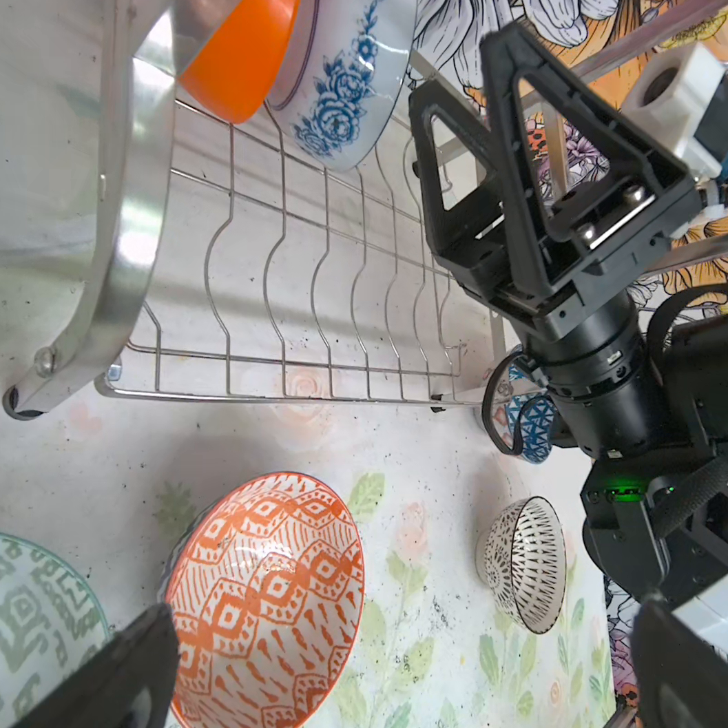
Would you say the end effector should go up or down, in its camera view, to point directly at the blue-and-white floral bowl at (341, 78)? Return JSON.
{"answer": "up"}
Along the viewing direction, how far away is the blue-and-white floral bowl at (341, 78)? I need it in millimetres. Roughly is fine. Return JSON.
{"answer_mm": 230}
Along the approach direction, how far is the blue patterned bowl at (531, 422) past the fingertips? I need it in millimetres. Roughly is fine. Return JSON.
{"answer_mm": 324}
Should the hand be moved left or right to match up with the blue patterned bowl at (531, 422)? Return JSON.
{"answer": "right"}
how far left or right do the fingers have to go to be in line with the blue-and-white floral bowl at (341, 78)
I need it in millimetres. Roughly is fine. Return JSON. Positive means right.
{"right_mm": -29}
